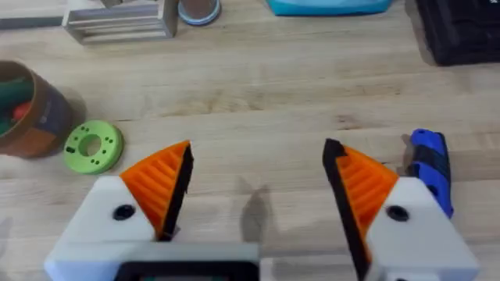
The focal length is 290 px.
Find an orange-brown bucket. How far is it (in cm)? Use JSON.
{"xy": [37, 135], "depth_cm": 42.2}
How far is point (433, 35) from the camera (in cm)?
46.7
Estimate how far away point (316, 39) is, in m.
0.512
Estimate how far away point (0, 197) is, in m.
0.454
